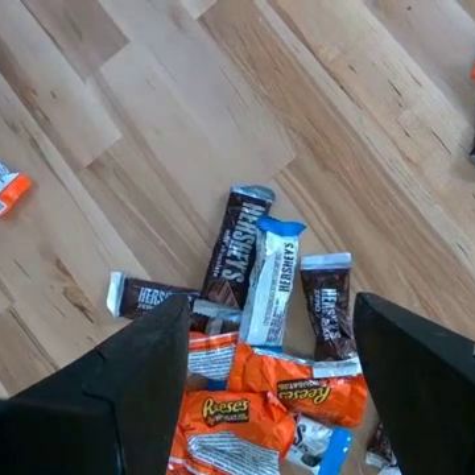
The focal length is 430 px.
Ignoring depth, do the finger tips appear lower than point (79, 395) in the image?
no

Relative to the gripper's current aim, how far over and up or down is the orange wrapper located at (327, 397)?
right: 0.044m, then down: 0.125m

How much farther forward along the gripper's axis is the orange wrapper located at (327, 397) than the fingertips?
0.113m

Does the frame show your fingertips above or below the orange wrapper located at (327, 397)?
above

